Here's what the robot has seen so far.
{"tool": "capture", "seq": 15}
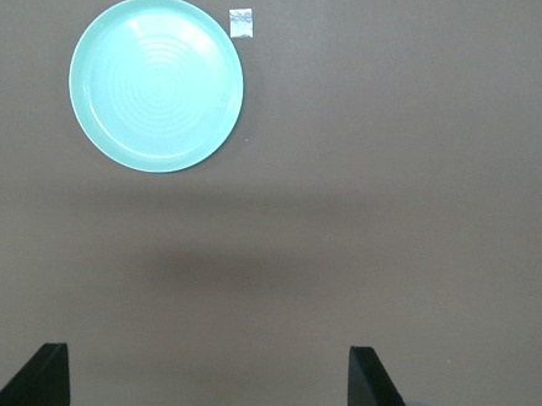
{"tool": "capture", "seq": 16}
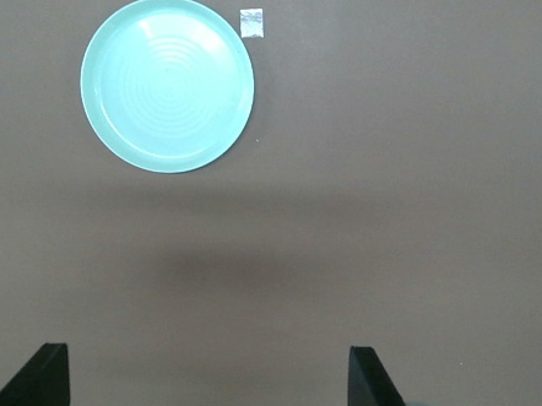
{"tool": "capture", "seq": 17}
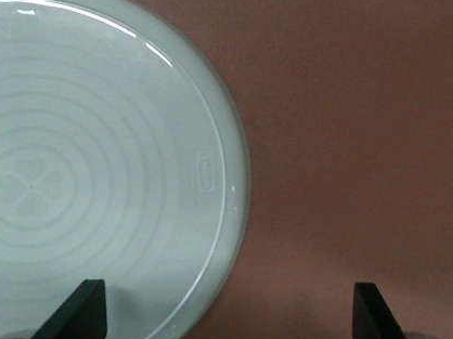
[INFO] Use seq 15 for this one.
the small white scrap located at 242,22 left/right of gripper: right
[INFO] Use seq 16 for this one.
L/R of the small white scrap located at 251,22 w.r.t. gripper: right
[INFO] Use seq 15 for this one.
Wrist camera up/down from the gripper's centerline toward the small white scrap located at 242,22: up
